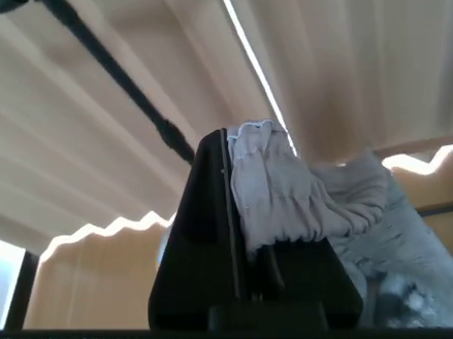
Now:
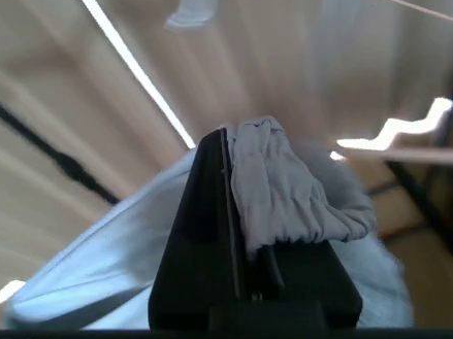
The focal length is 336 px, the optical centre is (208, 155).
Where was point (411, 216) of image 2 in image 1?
out of view
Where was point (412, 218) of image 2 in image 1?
out of view
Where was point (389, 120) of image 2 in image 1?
out of view
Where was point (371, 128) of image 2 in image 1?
out of view
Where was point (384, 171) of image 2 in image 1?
out of view
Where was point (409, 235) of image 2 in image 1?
out of view
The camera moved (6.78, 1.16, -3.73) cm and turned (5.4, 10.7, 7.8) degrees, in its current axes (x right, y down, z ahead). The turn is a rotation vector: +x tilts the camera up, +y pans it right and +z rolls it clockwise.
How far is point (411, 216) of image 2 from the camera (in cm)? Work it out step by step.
Same point in image 1: out of view, so can't triangulate
Estimated depth ≈ 109.9 cm
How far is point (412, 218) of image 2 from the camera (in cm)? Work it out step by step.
Same point in image 1: out of view, so can't triangulate
Estimated depth ≈ 109.6 cm
